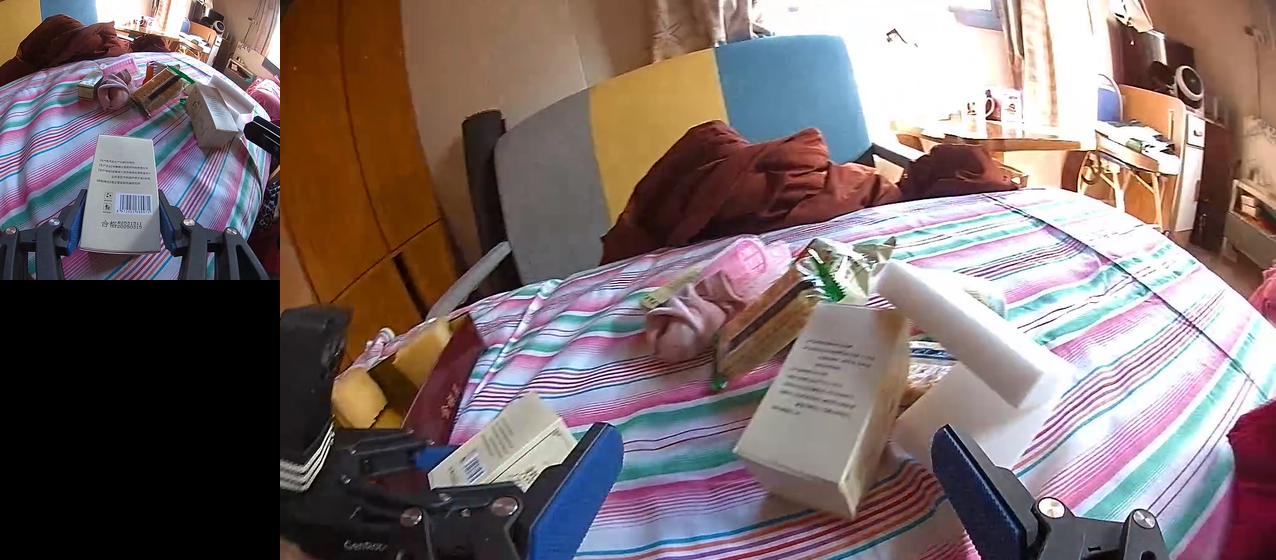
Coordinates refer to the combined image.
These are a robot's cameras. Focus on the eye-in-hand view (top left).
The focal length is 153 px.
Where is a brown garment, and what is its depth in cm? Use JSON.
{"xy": [64, 40], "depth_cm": 28.4}
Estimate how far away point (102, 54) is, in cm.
37.2
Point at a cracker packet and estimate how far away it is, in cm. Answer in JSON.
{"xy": [159, 90], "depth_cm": 23.5}
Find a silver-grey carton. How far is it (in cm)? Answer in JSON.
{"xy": [124, 177], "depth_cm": 10.3}
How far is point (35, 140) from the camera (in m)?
0.174
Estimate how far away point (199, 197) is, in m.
0.159
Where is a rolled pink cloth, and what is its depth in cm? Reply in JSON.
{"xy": [116, 90], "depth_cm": 22.3}
